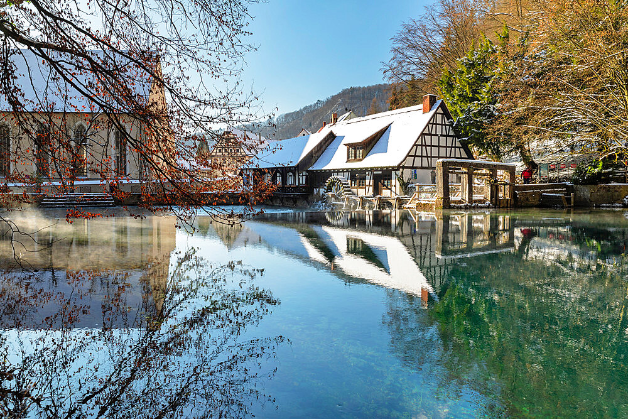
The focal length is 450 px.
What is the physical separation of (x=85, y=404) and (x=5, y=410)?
23.7 inches

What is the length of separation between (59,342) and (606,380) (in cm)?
536

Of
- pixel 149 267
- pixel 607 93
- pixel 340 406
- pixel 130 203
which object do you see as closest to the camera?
pixel 340 406

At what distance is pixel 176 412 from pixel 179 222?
1602 cm

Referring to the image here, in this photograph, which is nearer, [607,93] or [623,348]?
[623,348]

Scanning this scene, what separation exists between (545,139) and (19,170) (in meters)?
34.8

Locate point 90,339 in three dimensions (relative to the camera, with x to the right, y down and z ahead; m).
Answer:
(-2.42, 1.41, 4.90)

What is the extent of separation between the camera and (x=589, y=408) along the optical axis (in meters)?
3.54

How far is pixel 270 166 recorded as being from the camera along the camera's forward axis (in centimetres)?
4062

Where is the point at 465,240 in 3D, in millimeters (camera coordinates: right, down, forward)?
(4181, 869, 12523)

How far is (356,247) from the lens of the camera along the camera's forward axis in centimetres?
1157

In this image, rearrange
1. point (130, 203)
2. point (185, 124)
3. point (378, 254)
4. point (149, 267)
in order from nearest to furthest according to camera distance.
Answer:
point (185, 124) → point (149, 267) → point (378, 254) → point (130, 203)

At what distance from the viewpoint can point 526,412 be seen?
11.4 ft

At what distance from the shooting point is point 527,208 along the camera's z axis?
1091 inches

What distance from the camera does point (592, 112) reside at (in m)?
17.7

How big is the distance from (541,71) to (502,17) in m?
15.0

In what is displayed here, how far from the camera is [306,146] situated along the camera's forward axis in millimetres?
39781

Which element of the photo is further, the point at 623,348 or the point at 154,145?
the point at 154,145

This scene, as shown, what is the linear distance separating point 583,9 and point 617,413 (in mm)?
17800

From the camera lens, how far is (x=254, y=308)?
6.09 metres

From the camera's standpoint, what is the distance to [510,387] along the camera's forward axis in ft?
12.6

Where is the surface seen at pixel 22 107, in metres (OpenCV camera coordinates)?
(-3.73, -1.30, 5.79)

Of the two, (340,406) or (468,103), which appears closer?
(340,406)
